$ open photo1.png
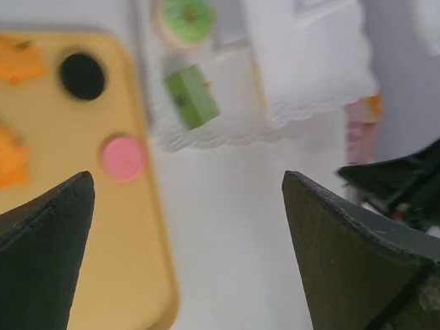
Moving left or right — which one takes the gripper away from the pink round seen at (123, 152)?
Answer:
Right
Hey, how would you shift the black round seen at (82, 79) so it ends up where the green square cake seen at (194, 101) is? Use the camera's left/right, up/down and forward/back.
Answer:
10.6cm to the right / 1.6cm down / 5.4cm forward
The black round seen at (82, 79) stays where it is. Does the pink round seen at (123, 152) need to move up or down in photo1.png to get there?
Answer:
Up
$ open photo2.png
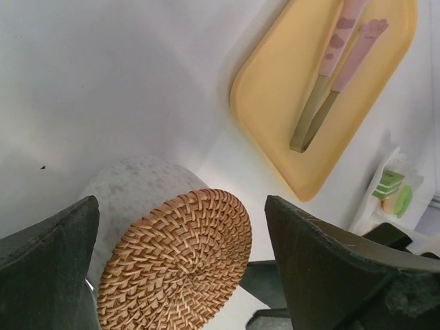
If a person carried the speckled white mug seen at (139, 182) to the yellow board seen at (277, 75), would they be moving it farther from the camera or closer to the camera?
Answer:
Farther
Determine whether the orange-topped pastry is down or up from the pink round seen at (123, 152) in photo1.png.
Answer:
Up
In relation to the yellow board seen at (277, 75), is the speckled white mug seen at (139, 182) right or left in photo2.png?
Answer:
Left
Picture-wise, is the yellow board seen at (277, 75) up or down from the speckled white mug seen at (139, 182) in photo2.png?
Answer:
Up
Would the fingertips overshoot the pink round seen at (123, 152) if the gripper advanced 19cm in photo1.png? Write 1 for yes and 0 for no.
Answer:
1
